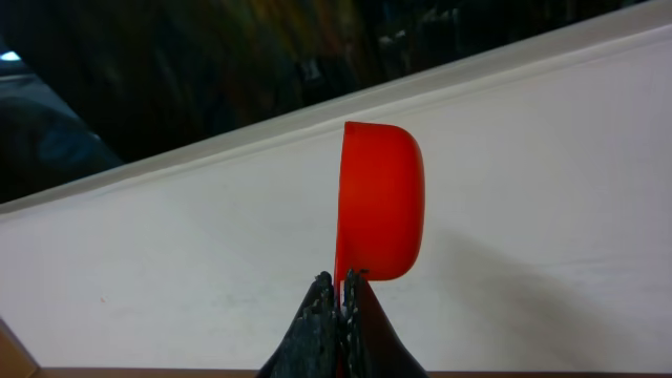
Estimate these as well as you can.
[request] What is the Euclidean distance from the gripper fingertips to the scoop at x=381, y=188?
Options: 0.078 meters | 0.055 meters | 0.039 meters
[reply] 0.039 meters
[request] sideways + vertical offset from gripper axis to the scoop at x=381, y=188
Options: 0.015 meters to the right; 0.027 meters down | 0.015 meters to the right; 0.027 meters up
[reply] 0.015 meters to the right; 0.027 meters up
